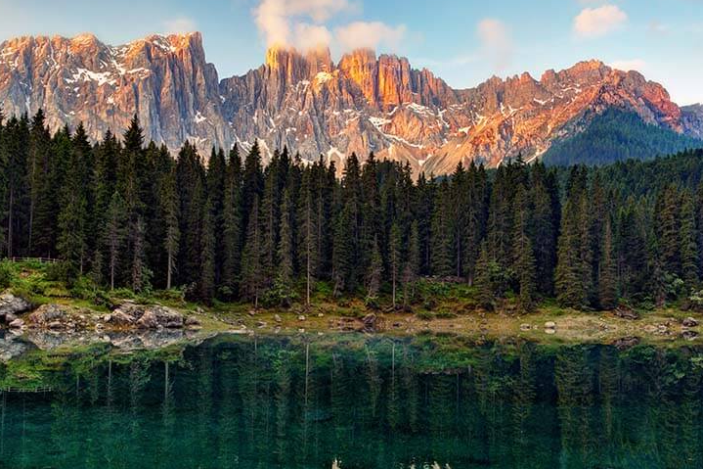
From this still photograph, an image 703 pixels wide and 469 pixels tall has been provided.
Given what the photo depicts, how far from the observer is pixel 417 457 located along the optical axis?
23795mm

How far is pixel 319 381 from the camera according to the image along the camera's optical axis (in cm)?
4224

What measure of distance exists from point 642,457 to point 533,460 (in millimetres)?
4461

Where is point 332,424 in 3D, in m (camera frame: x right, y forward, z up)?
(-0.87, 29.48, -9.01)

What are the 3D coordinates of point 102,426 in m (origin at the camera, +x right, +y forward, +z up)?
(-10.69, 26.53, -8.24)

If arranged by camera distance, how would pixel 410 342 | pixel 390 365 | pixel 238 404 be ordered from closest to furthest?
pixel 238 404 → pixel 390 365 → pixel 410 342

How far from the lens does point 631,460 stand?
23.8 meters

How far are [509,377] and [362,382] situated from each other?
11.0 m

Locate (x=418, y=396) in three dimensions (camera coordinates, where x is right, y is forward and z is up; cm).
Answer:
(400, 3711, -960)

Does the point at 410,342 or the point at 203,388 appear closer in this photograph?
the point at 203,388

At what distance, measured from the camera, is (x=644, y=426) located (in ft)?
97.4

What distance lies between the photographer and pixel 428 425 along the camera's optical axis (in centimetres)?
2951

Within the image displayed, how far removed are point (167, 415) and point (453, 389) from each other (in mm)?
18292

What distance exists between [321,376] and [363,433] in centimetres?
1690

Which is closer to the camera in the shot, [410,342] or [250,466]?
[250,466]

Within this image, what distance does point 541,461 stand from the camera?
23.5 meters

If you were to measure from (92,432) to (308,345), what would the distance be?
42.5 m

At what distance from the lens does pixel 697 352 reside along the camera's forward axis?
2543 inches

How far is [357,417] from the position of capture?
3117cm

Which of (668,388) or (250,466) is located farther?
(668,388)

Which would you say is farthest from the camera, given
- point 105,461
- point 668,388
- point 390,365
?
point 390,365

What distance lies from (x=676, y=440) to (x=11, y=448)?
26832 mm

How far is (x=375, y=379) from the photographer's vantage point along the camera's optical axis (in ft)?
143
